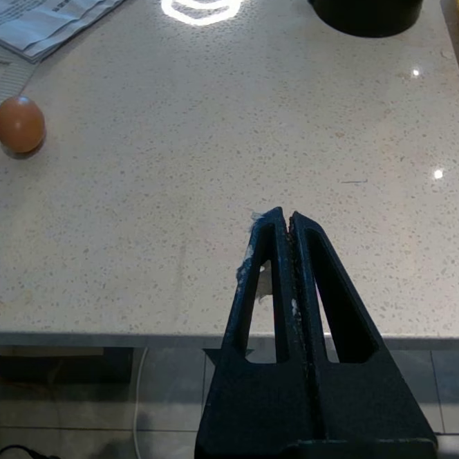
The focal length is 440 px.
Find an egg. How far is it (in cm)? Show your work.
Location: (19, 113)
Opposite edges: (16, 97), (23, 152)
Size in the image = sqrt((23 - 16)**2 + (152 - 97)**2) = 55 px
True size ~ 5.4 cm
Depth = focal length * true size / size in the image = 440 * 5.4 / 55 = 43.2 cm
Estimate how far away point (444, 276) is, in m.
0.382
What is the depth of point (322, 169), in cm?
43.7
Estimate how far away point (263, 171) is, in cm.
43.6
